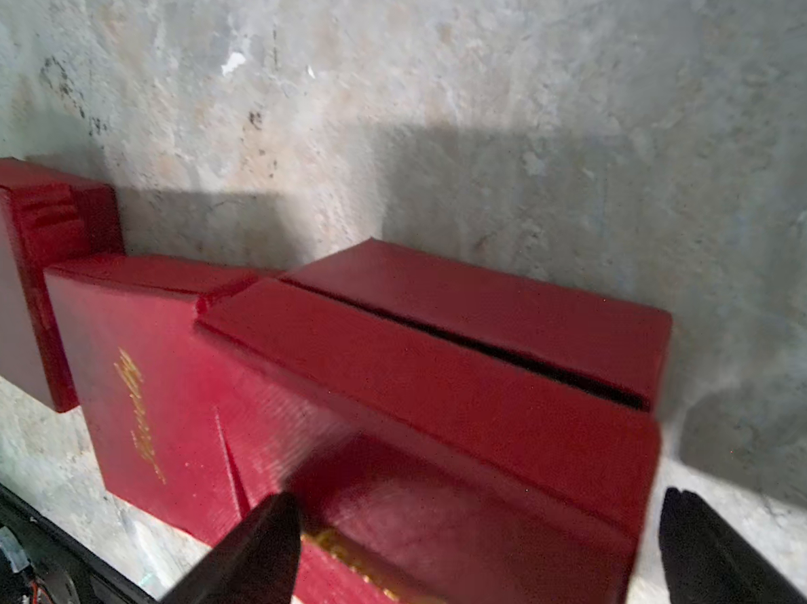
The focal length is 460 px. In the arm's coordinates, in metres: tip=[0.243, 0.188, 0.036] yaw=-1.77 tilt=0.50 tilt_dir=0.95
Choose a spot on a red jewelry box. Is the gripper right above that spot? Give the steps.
Red jewelry box: at (474, 477)
Spot straight below the gripper: (473, 520)
Error right in the picture ~ 0.009 m
Error up in the picture ~ 0.025 m
Picture right, in the arm's axes = (cos(yaw), sin(yaw)) = (cos(-1.77), sin(-1.77)) = (-0.198, -0.980)
Picture up, in the arm's axes = (-sin(yaw), cos(yaw)) = (0.980, -0.198)
Move = error right * picture right + error up * picture up = 0.009 * (-0.198, -0.980) + 0.025 * (0.980, -0.198) = (0.023, -0.014) m
Goal = tip + move = (0.243, 0.188) + (0.023, -0.014) = (0.266, 0.174) m
Distance to move = sqrt(0.023**2 + (-0.014)**2) = 0.027 m
Lined up (within 0.02 m)? 0.027 >= 0.02, so no
